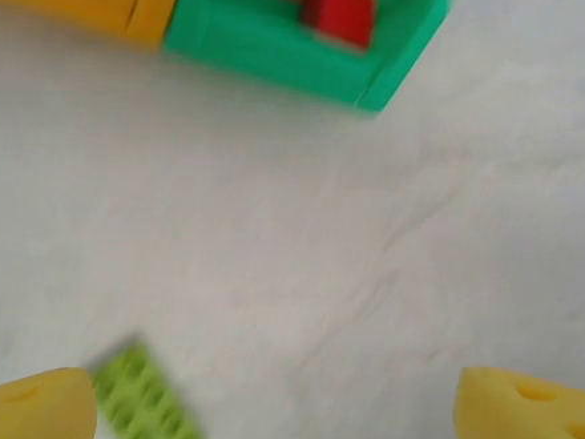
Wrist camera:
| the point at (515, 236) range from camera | 14.2 inches |
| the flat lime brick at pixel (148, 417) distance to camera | 9.4 inches |
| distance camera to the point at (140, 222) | 10.0 inches |
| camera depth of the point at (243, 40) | 9.5 inches |
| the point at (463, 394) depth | 3.7 inches |
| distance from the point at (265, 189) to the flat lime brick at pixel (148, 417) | 5.0 inches |
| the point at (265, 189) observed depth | 11.2 inches |
